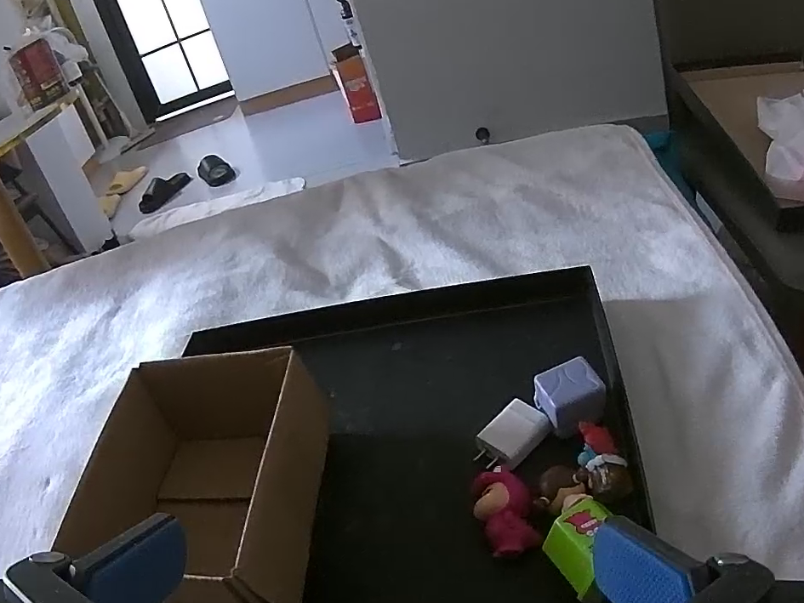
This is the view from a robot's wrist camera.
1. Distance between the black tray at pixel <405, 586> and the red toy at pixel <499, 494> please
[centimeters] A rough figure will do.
approx. 8cm
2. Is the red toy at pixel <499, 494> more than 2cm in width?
yes
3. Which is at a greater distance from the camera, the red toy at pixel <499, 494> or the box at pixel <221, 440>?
the box
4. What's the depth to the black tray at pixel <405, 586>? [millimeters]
approx. 383mm
